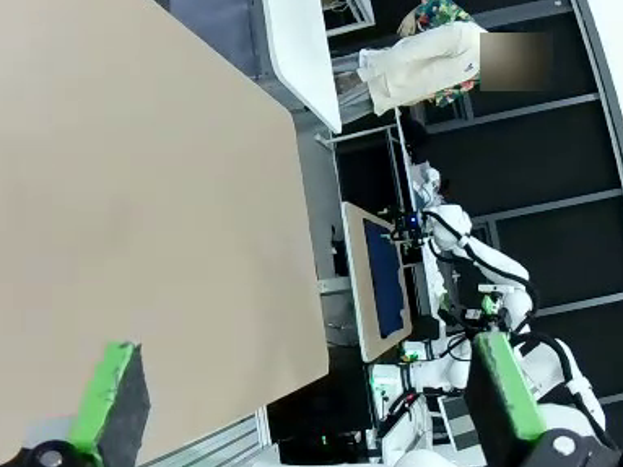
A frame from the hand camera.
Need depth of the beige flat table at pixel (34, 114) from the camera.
0.51 m.

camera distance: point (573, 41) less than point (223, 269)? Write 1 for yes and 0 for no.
0

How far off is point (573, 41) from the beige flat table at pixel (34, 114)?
4.14 m.

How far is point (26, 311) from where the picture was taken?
0.47 m.

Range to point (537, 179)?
3.88 m.

